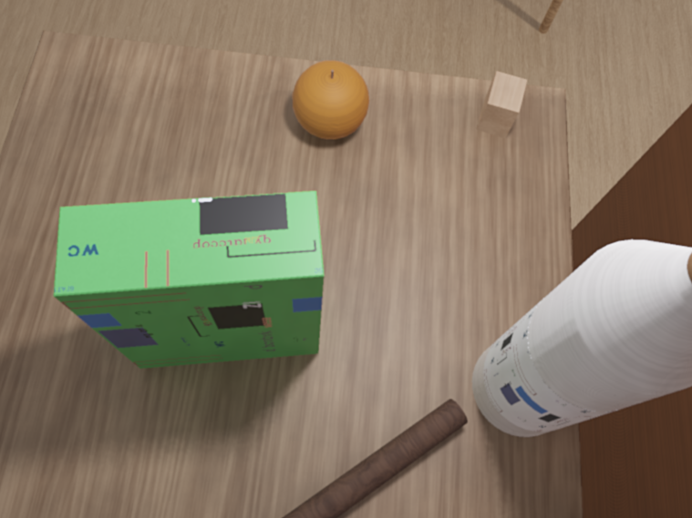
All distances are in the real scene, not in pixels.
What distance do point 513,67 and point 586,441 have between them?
4.223 feet

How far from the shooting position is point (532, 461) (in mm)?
546

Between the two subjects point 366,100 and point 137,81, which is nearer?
point 366,100

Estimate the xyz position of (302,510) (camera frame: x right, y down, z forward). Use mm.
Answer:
(-35, 200, 499)

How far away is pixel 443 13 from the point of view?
1929mm

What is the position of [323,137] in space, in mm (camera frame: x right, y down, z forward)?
(-23, -121, 629)

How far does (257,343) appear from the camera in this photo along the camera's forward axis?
51.4 cm

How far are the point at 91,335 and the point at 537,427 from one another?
39.2cm

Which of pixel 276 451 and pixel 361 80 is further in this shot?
pixel 361 80

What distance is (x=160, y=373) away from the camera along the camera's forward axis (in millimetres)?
555

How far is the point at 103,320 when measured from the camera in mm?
418

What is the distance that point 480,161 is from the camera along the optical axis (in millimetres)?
654

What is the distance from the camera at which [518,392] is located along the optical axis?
46.2 cm

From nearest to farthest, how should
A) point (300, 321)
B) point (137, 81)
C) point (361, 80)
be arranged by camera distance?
1. point (300, 321)
2. point (361, 80)
3. point (137, 81)

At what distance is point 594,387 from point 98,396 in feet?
1.328

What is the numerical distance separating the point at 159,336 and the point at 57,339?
154 millimetres

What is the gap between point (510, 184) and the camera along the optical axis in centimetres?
64.6
